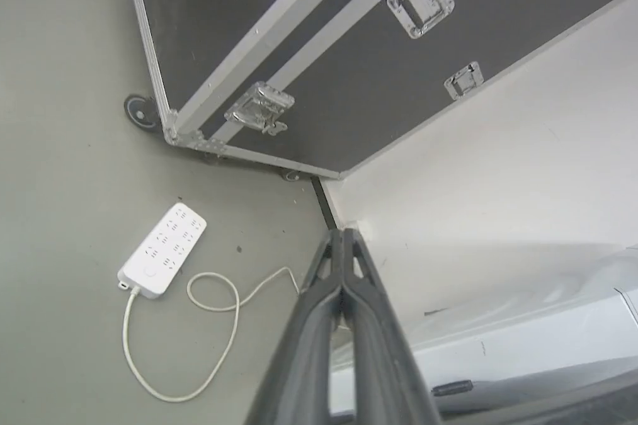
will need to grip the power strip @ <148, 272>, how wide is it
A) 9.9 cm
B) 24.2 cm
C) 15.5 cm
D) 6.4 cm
A
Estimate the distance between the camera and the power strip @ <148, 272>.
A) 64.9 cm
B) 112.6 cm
A
